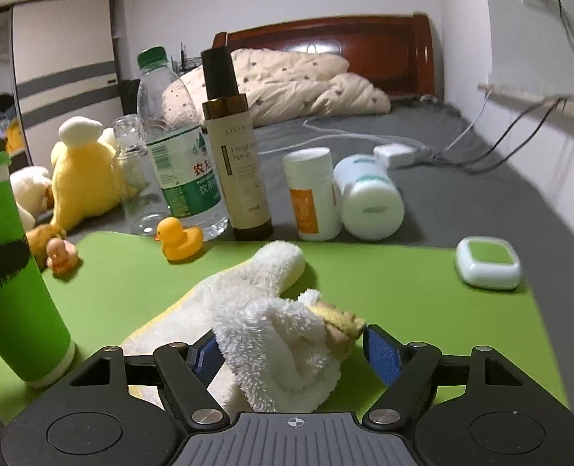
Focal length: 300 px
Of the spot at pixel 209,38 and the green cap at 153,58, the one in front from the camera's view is the green cap at 153,58.
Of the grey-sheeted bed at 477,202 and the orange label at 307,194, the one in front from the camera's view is the orange label.
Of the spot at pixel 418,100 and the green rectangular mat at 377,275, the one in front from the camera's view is the green rectangular mat at 377,275.
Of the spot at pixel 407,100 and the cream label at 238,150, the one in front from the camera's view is the cream label at 238,150.
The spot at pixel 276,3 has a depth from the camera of 1.621 m.
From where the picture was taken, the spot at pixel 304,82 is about 0.963 m away.
